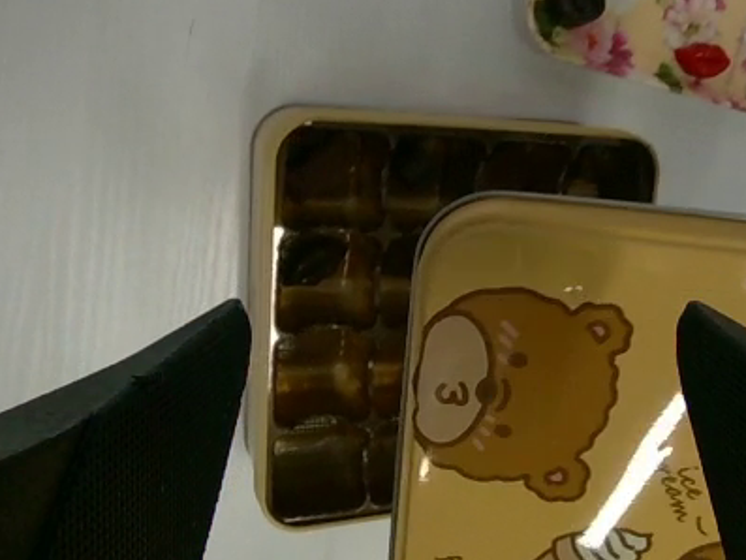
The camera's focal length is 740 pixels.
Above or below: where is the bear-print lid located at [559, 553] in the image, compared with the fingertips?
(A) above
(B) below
(B) below
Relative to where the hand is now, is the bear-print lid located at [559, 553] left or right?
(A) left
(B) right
(B) right
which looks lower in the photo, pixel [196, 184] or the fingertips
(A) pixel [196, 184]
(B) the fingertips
(B) the fingertips
